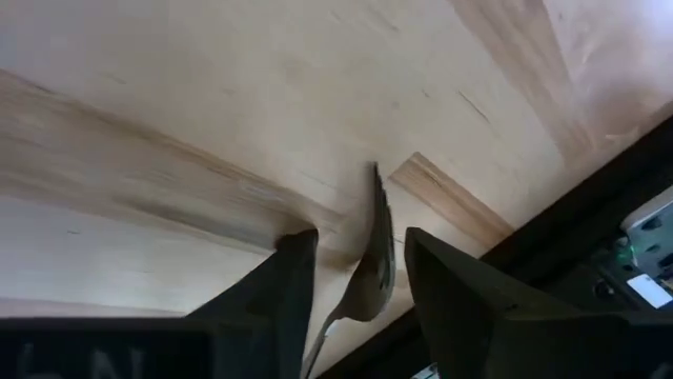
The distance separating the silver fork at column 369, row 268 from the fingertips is 0.3 inches.
